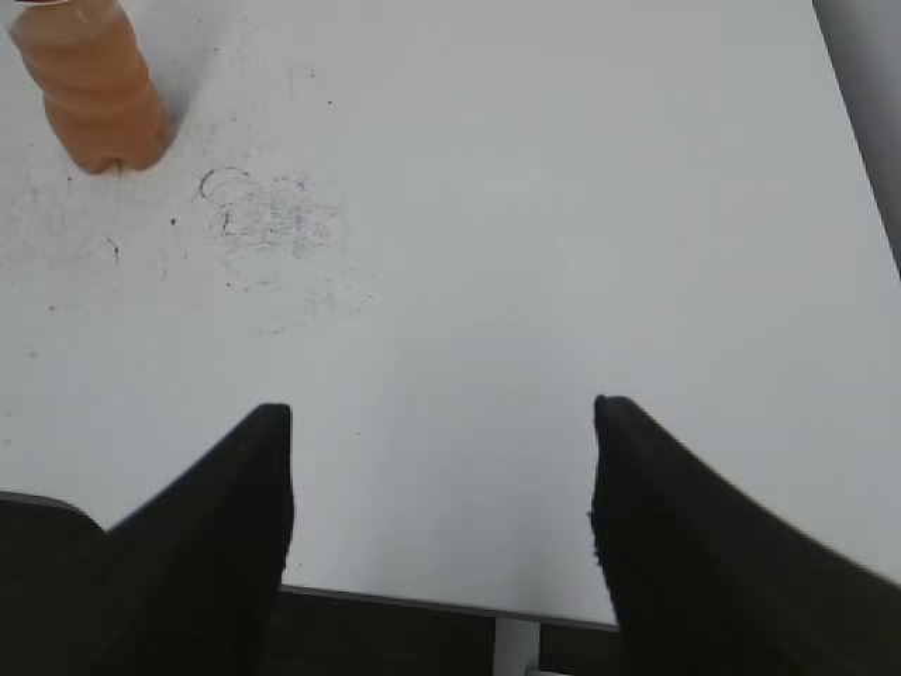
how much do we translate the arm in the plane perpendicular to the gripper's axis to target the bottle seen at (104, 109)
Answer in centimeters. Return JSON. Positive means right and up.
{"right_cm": -17.5, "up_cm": 1.9}
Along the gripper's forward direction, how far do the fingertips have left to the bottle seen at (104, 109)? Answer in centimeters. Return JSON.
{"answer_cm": 28.6}
